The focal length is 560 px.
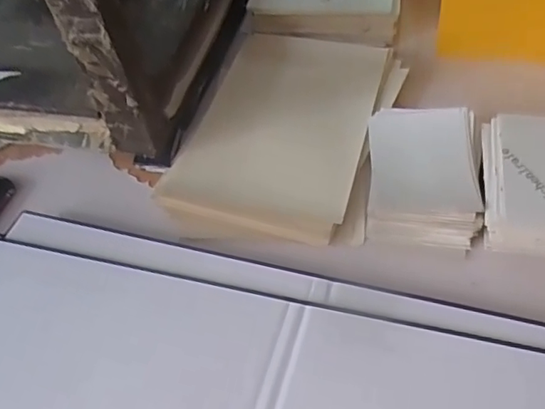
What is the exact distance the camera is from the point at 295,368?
15.06 inches

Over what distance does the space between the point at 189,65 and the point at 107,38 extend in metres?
0.137

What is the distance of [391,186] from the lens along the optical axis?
0.448 metres

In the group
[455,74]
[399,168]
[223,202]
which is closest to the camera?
[399,168]

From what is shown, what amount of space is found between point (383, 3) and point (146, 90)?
279 millimetres

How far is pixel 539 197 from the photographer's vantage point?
0.407 metres

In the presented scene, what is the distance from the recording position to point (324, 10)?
2.003ft

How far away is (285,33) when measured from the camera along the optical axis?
630 millimetres

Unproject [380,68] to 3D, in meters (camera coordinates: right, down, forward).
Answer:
(0.110, -0.140, 0.572)

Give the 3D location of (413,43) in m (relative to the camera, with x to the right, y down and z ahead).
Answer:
(0.157, -0.179, 0.618)

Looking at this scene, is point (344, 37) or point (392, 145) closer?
point (392, 145)

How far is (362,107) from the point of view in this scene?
1.789 ft

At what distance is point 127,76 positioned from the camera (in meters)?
0.454

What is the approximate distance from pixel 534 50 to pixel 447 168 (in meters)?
0.214

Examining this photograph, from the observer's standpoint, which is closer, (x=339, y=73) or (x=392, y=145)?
(x=392, y=145)

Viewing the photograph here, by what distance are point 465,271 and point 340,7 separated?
0.326 m

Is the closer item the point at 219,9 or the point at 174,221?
the point at 174,221

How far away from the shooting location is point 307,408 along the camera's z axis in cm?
36.5

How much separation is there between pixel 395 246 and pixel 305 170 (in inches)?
4.44

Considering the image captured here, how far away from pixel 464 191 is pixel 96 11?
0.304 m

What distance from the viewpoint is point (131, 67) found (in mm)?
458

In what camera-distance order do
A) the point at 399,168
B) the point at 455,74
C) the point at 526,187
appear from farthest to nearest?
the point at 455,74
the point at 399,168
the point at 526,187

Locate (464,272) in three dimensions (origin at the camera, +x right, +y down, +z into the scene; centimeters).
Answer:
(15.2, 5.4, 43.7)
